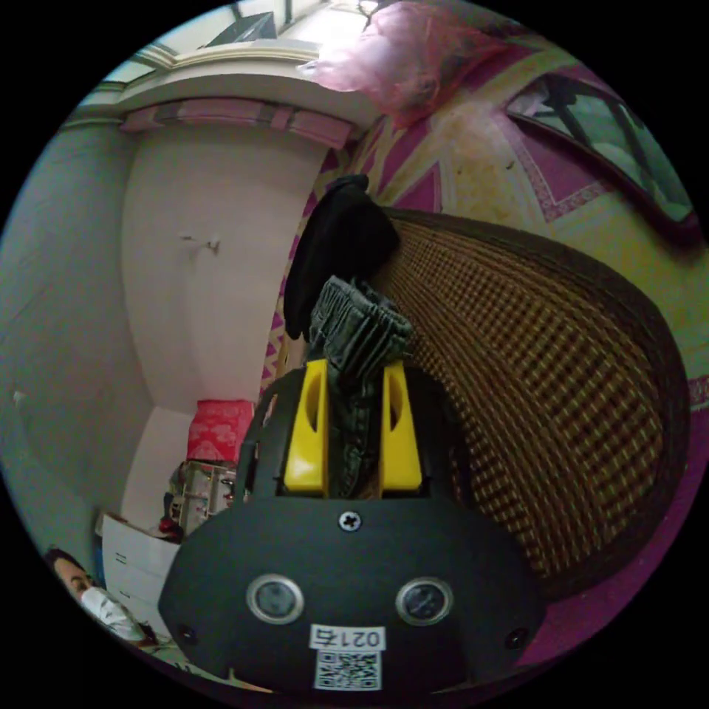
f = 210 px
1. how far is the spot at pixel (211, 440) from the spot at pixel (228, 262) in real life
Roughly 252 cm
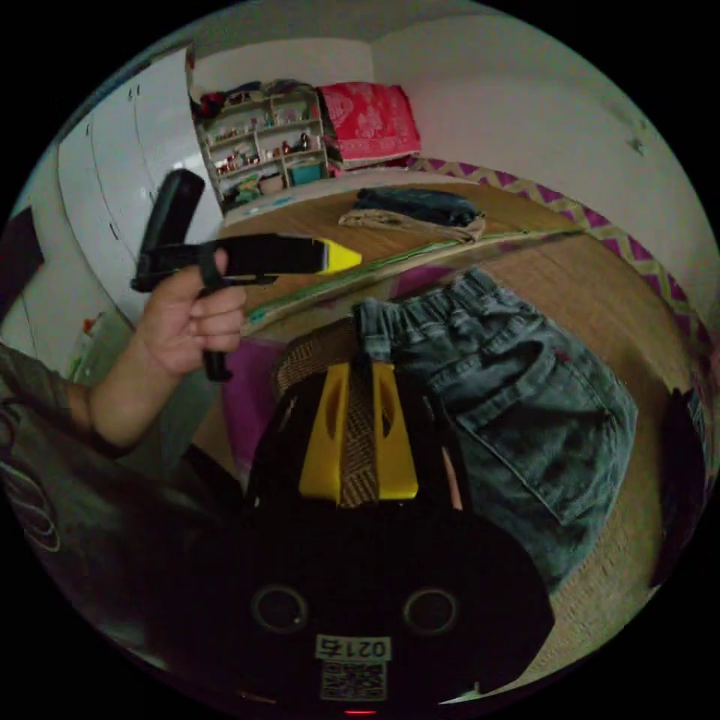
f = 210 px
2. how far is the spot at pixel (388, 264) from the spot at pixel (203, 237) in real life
Roughly 204 cm
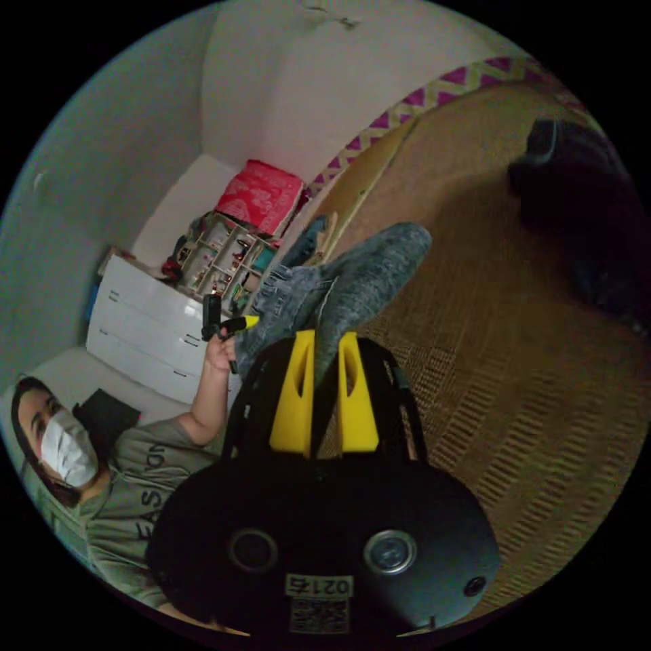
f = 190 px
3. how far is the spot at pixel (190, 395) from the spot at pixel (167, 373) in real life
Roughly 46 cm
